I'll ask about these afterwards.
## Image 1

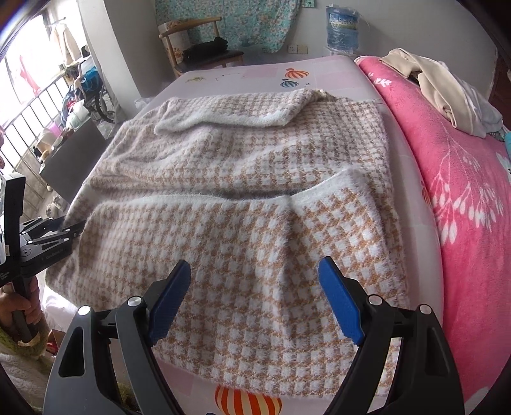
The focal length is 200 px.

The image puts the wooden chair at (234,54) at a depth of 91.1 cm.
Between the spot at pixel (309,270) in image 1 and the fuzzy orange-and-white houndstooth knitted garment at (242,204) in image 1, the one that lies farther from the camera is the fuzzy orange-and-white houndstooth knitted garment at (242,204) in image 1.
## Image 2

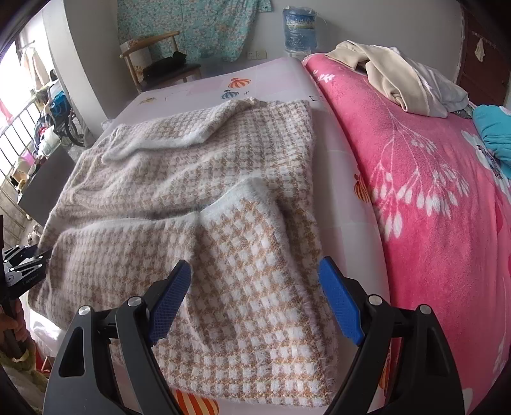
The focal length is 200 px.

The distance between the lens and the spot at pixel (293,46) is 110.5 cm.
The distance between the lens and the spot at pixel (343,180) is 20.0 cm.
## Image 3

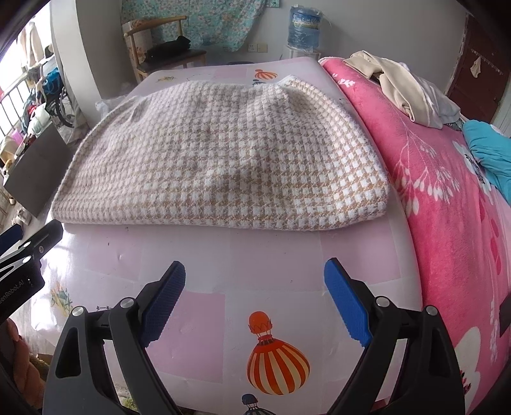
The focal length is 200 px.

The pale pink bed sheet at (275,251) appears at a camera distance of 20.0 cm.
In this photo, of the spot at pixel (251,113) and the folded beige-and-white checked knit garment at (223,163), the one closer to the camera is the folded beige-and-white checked knit garment at (223,163).
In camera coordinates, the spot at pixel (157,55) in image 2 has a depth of 118.3 cm.
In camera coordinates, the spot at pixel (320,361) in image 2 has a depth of 9.6 cm.
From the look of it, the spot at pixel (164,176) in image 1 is 20.1 cm from the camera.
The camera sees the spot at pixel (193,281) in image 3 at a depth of 18.4 cm.
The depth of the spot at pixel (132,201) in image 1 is 19.8 cm.
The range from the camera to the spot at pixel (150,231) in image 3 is 20.8 cm.
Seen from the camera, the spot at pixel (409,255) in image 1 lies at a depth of 13.9 cm.
